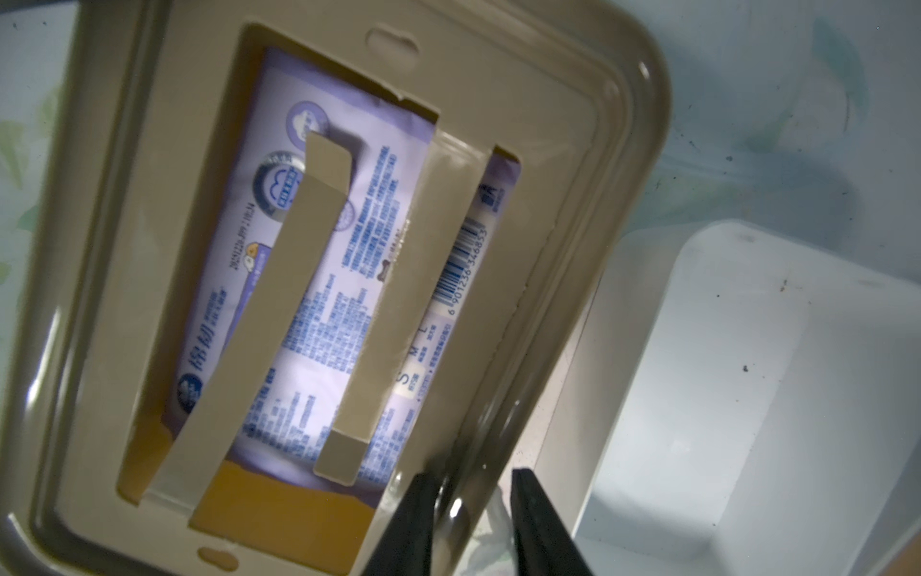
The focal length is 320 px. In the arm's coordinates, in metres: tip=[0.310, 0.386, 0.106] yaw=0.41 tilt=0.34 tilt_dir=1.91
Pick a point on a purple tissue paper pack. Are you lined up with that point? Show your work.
Purple tissue paper pack: pixel (348, 249)
Spot straight below the gripper: (467, 482)
Gap right in the image ≈ -0.036 m
Gap up in the image ≈ 0.063 m
Image right, in the arm's axes = (cos(yaw), sin(yaw)) = (cos(0.41), sin(0.41)) = (0.917, 0.399)
Image up, in the arm's axes = (-sin(yaw), cos(yaw)) = (-0.399, 0.917)
Move = gap right × image right + gap up × image up = -0.036 × (0.917, 0.399) + 0.063 × (-0.399, 0.917) = (-0.058, 0.043) m
New position = tip + move = (0.310, 0.386) + (-0.058, 0.043) = (0.252, 0.429) m
Length of the move = √((-0.058)² + 0.043²) = 0.072 m
Lined up (within 0.02 m)? 0.072 ≥ 0.02, so no
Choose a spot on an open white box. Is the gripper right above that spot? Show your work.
Open white box: pixel (747, 374)
Spot straight below the gripper: (467, 482)
Gap right in the image ≈ 0.169 m
Gap up in the image ≈ -0.003 m
Image right, in the arm's axes = (cos(yaw), sin(yaw)) = (cos(0.41), sin(0.41)) = (0.917, 0.399)
Image up, in the arm's axes = (-sin(yaw), cos(yaw)) = (-0.399, 0.917)
Move = gap right × image right + gap up × image up = 0.169 × (0.917, 0.399) + (-0.003) × (-0.399, 0.917) = (0.156, 0.065) m
New position = tip + move = (0.310, 0.386) + (0.156, 0.065) = (0.466, 0.451) m
Length of the move = √(0.156² + 0.065²) = 0.169 m
Lined up (within 0.02 m)? 0.169 ≥ 0.02, so no
